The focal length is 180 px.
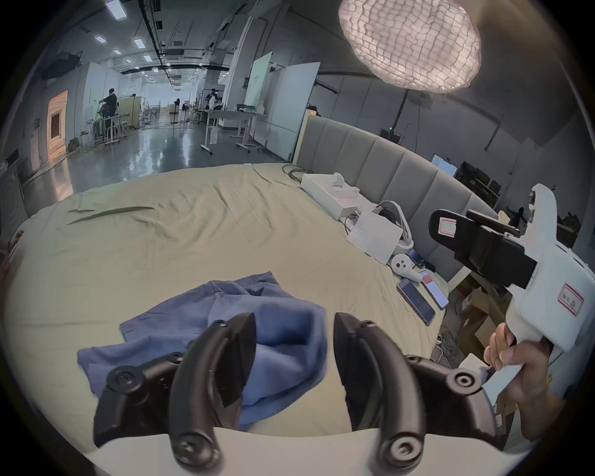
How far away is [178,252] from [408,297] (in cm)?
63.7

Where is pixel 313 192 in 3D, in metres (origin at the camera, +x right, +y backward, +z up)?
(0.069, -0.763, 0.206)

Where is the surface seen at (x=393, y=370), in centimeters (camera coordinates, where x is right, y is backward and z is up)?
(3.5, -4.6, -4.8)

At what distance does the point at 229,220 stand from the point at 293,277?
0.865 ft

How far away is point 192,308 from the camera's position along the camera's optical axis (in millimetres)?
260

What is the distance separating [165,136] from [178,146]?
132.9cm

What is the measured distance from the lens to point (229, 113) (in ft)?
7.522

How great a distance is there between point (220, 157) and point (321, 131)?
2.142 m

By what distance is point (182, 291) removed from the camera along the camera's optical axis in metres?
0.291

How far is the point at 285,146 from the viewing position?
2757mm

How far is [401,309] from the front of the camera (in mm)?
402

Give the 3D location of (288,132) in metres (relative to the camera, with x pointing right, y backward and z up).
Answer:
(-0.154, -2.599, 1.771)

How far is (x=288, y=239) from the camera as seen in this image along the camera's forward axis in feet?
1.668

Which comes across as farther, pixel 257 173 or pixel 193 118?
pixel 193 118

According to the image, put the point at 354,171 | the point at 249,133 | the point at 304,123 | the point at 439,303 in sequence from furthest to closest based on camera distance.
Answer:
1. the point at 249,133
2. the point at 304,123
3. the point at 354,171
4. the point at 439,303

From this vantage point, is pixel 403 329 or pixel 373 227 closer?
pixel 403 329

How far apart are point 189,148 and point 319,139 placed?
2892 mm

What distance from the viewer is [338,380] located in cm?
24.1

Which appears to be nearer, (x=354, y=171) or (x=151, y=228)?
(x=151, y=228)

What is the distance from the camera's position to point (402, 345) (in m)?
0.313

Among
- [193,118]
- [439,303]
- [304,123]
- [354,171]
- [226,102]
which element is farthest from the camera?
[193,118]

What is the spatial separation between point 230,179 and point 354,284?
657 millimetres

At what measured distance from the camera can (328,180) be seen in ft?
2.657
